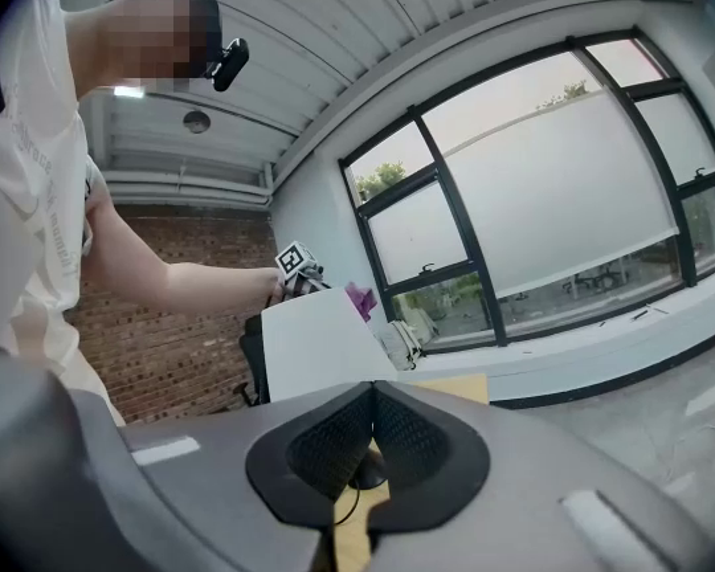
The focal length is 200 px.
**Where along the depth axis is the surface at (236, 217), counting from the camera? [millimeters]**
2151 mm.

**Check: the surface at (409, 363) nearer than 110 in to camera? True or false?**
True.

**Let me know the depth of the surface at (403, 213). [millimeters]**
1690 mm.

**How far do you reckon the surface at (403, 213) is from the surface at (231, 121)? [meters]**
1.829 m.

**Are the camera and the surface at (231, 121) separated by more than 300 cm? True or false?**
False.

